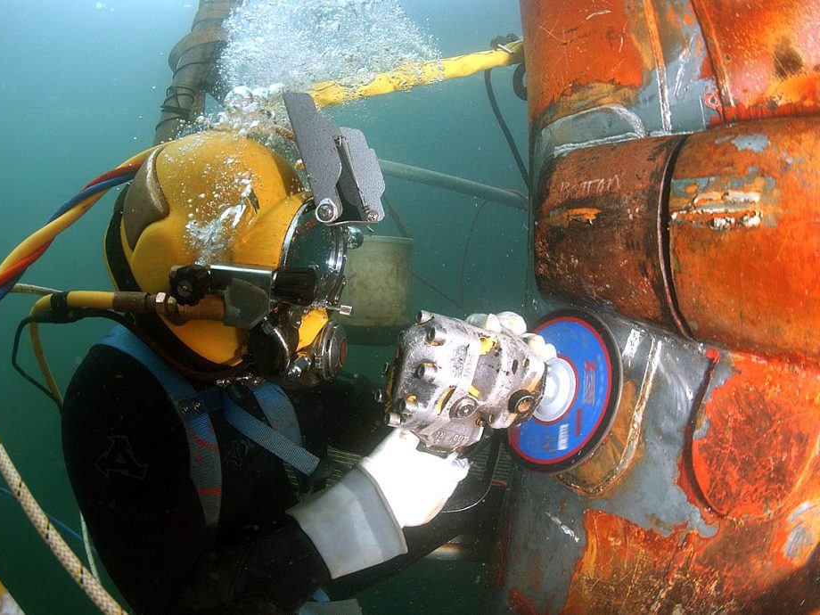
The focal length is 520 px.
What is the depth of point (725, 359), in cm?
66.3
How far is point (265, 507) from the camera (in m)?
0.797
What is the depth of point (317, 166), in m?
0.685
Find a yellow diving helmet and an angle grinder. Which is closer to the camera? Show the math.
Yellow diving helmet: at (250, 245), depth ≈ 70.5 cm
Angle grinder: at (505, 387), depth ≈ 59.5 cm
Compare the depths: 59.5 < 70.5
Closer: angle grinder
